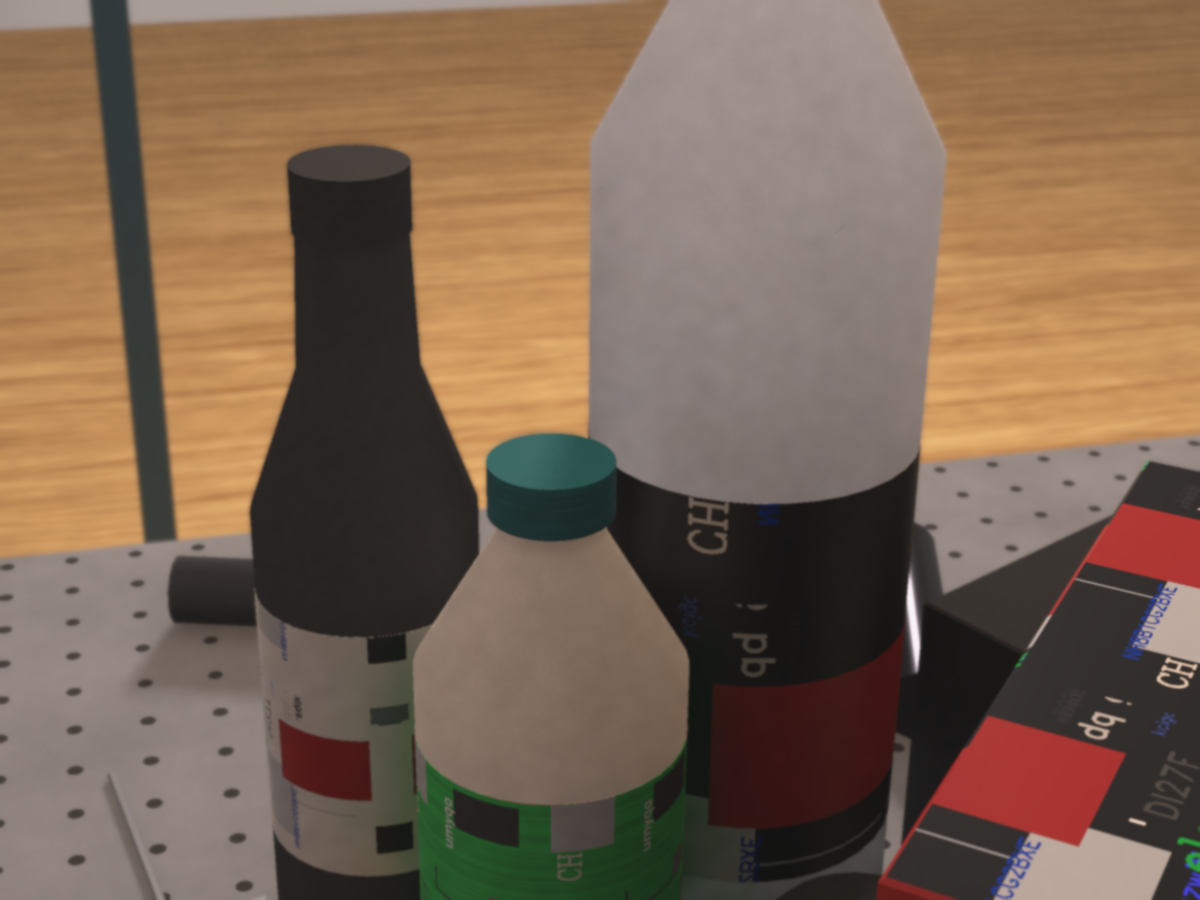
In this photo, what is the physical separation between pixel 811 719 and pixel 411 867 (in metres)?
0.12

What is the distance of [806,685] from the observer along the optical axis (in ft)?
1.67

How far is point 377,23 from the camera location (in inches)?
191.74

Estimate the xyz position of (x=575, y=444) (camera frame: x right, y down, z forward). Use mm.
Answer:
(-6, -1, 460)

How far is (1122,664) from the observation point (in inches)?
12.97

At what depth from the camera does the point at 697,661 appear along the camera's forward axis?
19.97 inches

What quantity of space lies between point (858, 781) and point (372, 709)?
13.3 centimetres

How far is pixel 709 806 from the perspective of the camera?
52.5 cm

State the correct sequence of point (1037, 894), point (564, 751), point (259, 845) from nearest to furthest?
1. point (1037, 894)
2. point (564, 751)
3. point (259, 845)

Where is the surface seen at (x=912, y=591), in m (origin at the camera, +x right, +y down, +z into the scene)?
(0.112, 0.051, 0.706)

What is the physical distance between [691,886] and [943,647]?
10.4 cm

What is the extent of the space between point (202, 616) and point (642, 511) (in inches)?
10.77

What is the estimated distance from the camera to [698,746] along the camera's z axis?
51.8cm

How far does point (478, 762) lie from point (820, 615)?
10.1cm

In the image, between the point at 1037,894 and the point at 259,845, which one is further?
the point at 259,845

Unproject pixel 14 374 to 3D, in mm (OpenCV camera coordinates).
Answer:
(-859, -111, 2899)

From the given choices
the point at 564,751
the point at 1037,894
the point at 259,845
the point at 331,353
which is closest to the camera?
the point at 1037,894

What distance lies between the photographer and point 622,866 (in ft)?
1.53

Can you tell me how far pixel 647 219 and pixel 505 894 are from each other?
0.534 ft

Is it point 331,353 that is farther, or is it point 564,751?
point 331,353

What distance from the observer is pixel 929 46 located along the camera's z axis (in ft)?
15.49

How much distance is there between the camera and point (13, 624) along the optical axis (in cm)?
73.0

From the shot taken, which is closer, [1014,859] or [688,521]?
[1014,859]
